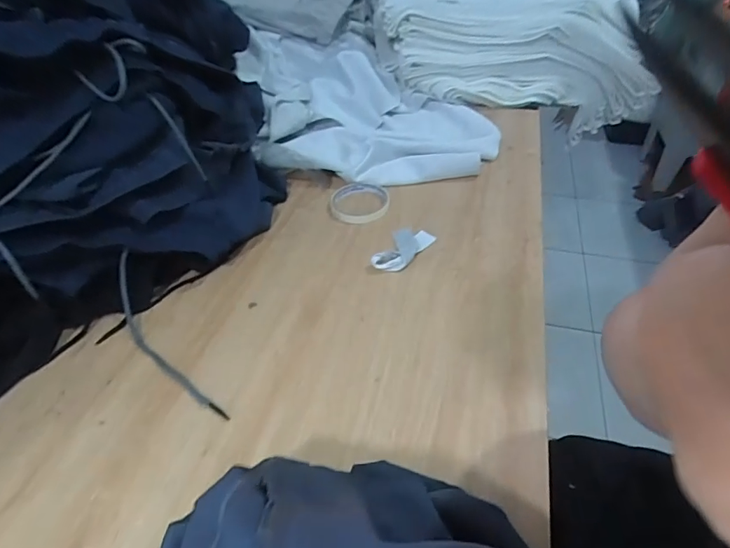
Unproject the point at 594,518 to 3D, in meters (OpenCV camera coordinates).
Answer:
(0.186, 0.197, 0.354)

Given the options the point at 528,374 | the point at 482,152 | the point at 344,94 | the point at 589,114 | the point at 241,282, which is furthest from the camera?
the point at 589,114

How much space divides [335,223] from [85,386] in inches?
13.42

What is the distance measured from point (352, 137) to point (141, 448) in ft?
1.719

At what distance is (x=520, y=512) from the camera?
0.358 metres

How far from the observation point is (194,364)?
0.484m

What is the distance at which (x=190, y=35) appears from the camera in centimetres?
69.8

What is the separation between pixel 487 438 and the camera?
1.332ft

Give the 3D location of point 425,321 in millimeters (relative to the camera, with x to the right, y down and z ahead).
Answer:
(70, 53, 501)

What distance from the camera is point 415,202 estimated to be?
662 millimetres

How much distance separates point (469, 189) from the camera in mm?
678

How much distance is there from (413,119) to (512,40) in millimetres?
250

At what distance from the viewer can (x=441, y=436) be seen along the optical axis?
41.3 centimetres

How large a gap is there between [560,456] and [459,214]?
0.344 meters

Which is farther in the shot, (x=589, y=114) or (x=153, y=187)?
(x=589, y=114)

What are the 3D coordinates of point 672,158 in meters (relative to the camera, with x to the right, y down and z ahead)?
(1.276, -0.479, 1.705)

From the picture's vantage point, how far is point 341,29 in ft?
2.944

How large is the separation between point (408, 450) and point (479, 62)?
75.7 cm

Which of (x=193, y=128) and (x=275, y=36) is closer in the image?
(x=193, y=128)

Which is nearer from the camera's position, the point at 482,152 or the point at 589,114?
the point at 482,152

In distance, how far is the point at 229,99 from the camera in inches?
24.16

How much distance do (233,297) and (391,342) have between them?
0.199 meters

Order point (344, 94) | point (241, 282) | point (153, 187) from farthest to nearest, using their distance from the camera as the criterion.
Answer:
point (344, 94)
point (241, 282)
point (153, 187)
